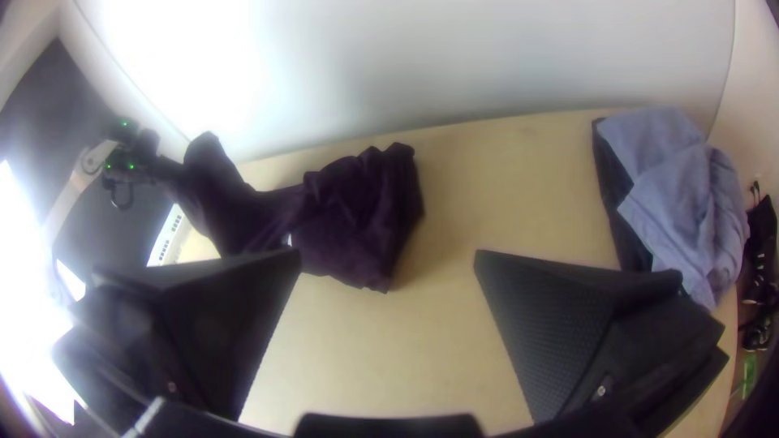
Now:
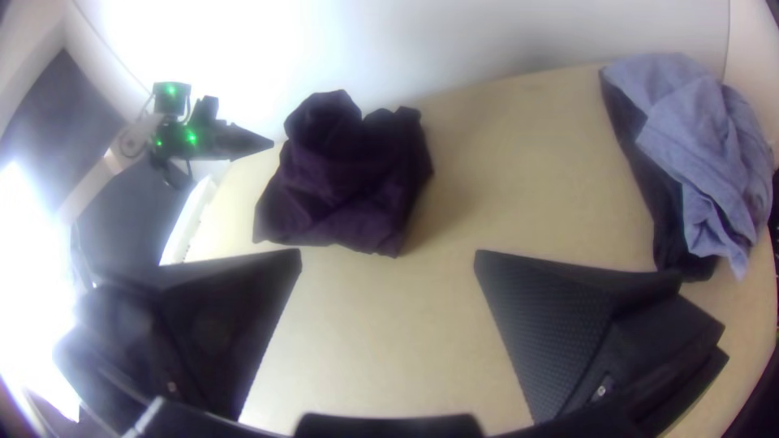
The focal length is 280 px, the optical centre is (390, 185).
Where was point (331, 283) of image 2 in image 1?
[324, 310]
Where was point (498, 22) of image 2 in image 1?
[498, 57]
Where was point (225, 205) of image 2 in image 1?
hidden
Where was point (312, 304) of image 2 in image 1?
[305, 328]
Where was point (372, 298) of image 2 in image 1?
[363, 328]
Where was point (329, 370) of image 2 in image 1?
[323, 389]
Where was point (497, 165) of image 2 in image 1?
[484, 211]
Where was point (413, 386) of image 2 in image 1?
[399, 407]
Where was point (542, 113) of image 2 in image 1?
[532, 161]
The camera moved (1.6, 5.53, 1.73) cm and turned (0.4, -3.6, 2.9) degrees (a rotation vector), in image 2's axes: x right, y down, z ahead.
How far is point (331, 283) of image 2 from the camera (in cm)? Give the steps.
Match in image 1: (324, 310)
Lens distortion: too large to triangulate
Depth ≈ 35.0 cm
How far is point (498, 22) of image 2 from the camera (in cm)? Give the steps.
Match in image 1: (498, 57)
Lens distortion: too large to triangulate
Depth ≈ 42.3 cm
